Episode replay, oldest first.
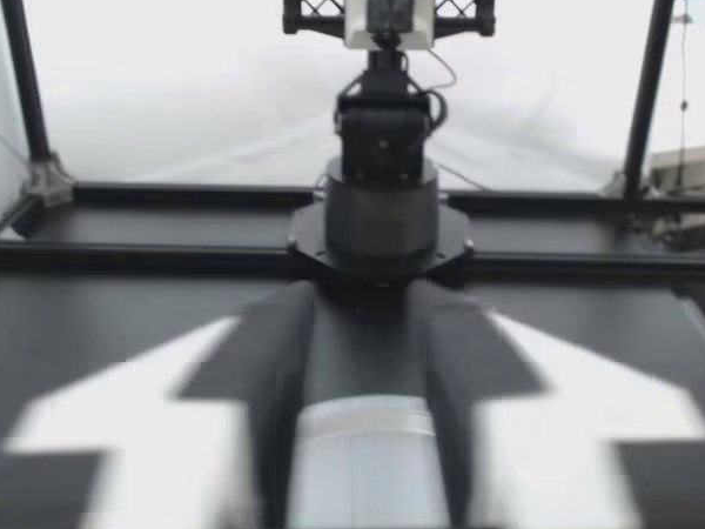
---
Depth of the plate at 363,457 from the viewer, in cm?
54.8 cm.
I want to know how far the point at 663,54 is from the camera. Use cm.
85.2 cm.
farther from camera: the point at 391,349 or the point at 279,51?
The point at 279,51.
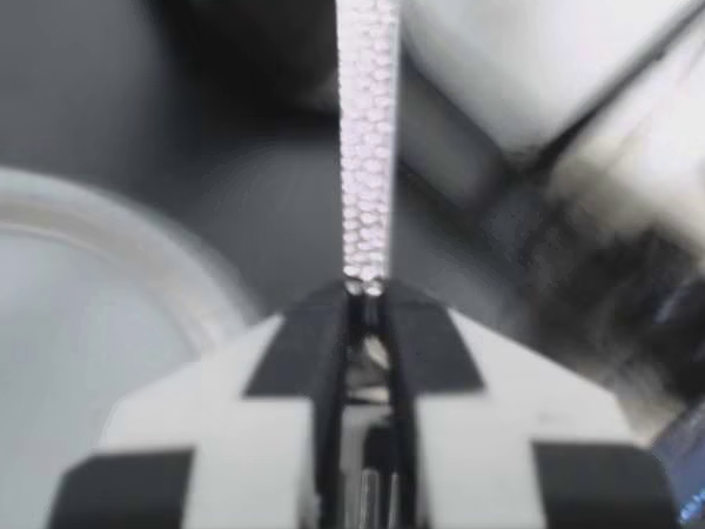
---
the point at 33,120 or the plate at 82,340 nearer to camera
The plate at 82,340.
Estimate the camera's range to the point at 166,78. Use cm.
50.8 cm.
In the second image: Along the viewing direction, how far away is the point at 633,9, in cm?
80.1 cm.
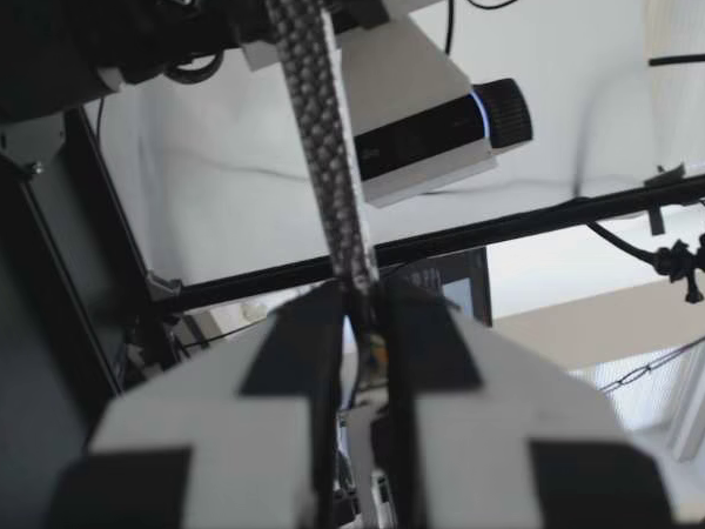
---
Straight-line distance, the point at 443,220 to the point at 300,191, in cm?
17.3 cm.
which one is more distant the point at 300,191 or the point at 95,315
The point at 300,191.
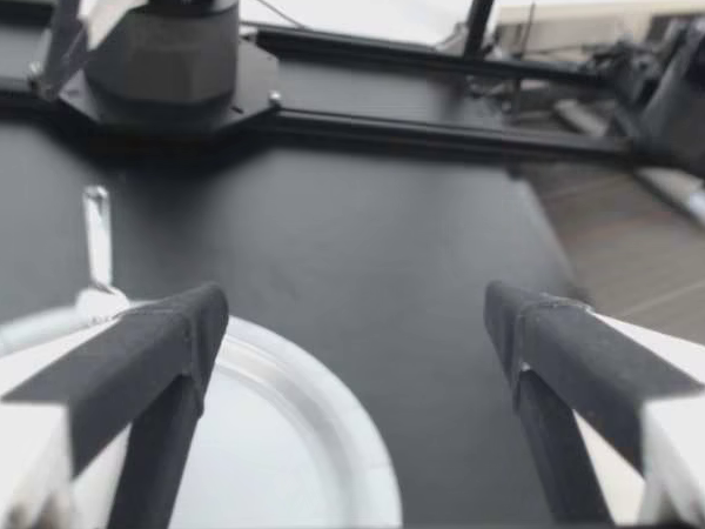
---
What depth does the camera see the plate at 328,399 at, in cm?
42.5 cm.
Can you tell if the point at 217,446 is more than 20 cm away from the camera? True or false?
True.
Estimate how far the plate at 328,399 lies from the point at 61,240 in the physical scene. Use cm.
21.5 cm.
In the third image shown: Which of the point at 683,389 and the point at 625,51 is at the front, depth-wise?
The point at 625,51.
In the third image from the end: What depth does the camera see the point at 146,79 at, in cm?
49.6 cm.
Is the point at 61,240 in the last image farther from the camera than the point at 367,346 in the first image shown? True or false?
False.
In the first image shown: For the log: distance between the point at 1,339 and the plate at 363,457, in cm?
36.0 cm.
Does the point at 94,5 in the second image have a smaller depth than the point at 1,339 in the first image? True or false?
True.
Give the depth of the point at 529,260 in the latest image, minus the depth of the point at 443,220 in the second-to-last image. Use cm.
-31.5 cm.
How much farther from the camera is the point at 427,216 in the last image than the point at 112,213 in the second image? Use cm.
19.6 cm.
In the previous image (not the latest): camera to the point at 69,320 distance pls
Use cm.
60.5 cm.
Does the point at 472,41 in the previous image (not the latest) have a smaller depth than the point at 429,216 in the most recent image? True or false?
False.
